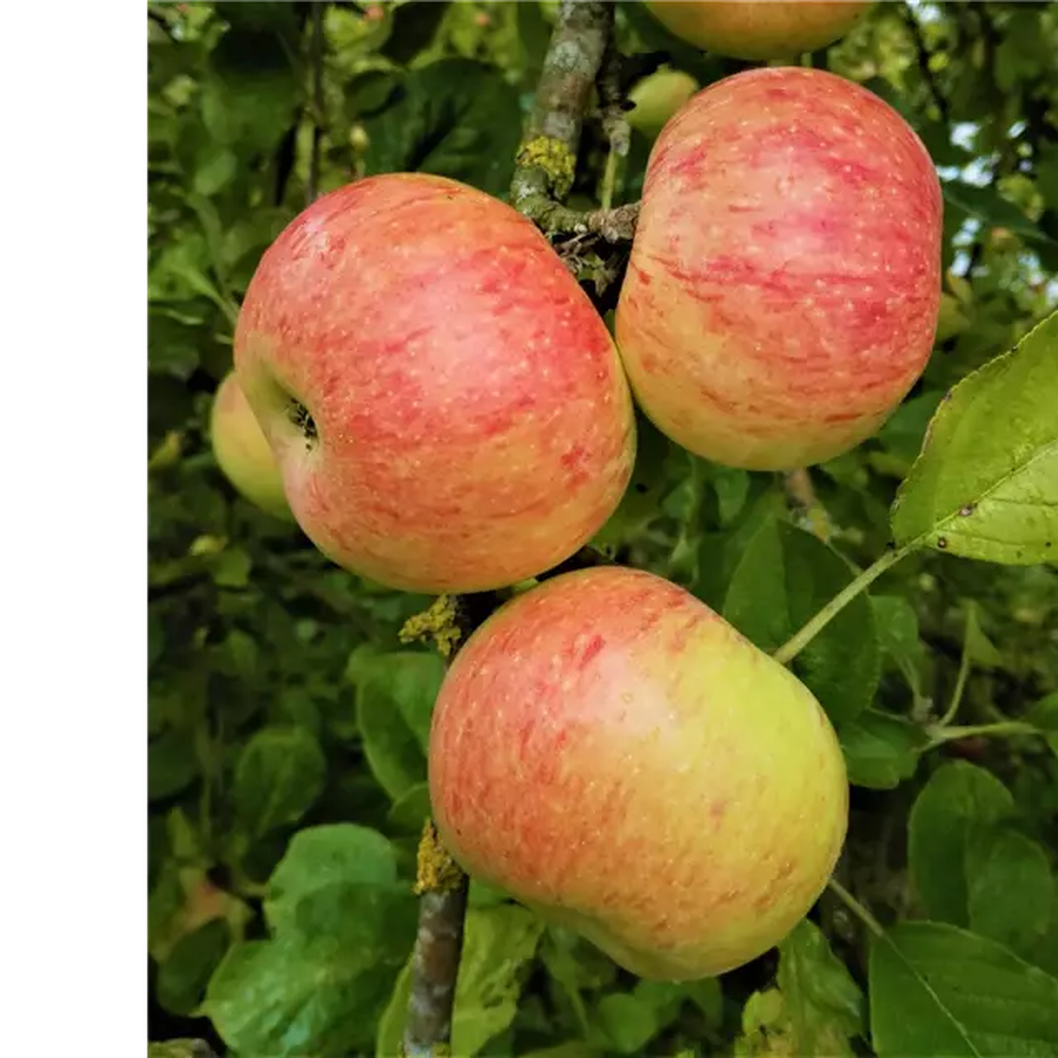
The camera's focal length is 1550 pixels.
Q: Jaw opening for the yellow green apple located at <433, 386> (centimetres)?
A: Maybe 7.5 cm.
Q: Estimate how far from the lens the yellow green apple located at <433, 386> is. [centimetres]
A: Roughly 25.9 cm from the viewpoint.
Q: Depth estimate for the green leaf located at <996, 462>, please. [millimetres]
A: That's 286 mm.
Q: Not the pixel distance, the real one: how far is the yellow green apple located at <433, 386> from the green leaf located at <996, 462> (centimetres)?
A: Around 10.5 cm, point to point.
